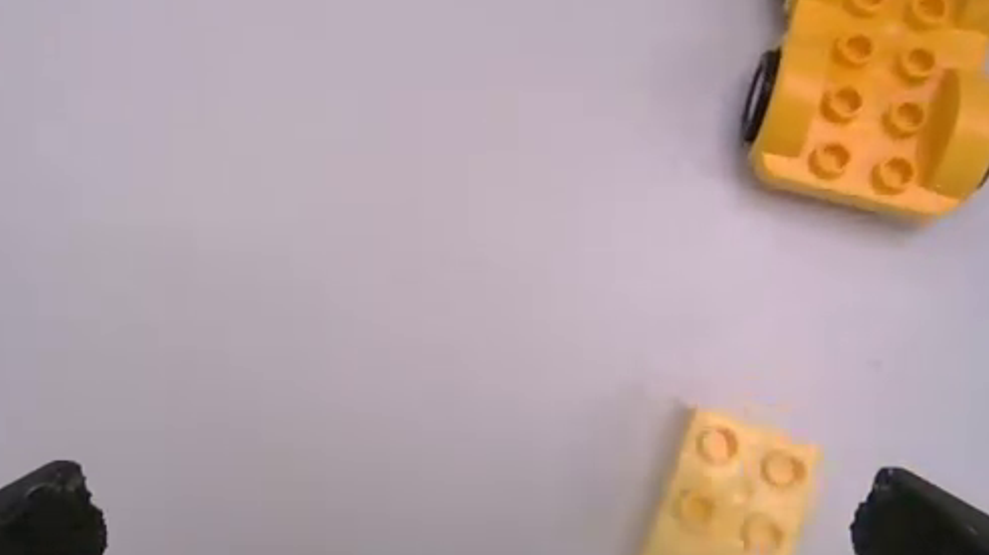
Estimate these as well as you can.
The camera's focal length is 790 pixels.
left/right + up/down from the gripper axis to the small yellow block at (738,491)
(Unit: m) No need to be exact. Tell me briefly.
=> You'd move 0.06 m right and 0.07 m down.
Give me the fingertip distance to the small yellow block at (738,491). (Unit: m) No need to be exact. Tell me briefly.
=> It's 0.12 m.
